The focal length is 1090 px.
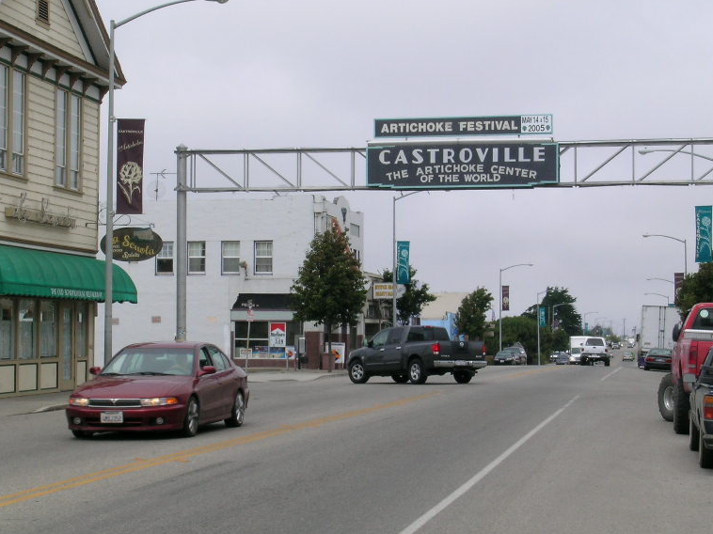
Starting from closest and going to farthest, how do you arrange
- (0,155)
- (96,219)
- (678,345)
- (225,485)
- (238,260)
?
1. (225,485)
2. (678,345)
3. (0,155)
4. (96,219)
5. (238,260)

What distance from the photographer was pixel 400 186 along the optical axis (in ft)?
106

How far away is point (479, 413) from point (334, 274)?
3115cm

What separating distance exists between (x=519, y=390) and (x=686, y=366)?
1426 centimetres

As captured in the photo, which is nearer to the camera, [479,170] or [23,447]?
[23,447]

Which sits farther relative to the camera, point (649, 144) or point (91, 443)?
point (649, 144)

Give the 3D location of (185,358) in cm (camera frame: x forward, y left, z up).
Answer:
(1773, 279, -150)

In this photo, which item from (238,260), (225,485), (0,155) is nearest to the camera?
(225,485)

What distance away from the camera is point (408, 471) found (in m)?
13.4

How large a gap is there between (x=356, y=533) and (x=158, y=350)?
922 cm

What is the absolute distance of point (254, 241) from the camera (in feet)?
197

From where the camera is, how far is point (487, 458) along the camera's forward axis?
1489cm

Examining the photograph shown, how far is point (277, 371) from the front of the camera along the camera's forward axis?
5186 centimetres

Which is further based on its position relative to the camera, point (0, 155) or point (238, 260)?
point (238, 260)

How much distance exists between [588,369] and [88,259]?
33.9 meters

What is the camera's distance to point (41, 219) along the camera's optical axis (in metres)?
27.7

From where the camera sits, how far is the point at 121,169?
30.4 m

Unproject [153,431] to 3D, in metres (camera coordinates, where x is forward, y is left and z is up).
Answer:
(17.75, 3.32, -2.70)

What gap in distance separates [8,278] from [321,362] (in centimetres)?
3398

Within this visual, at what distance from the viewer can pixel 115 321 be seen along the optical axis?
185 feet

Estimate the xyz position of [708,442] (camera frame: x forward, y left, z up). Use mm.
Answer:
(13431, -4347, -2165)

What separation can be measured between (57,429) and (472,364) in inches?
785

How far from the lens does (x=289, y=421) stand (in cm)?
2052
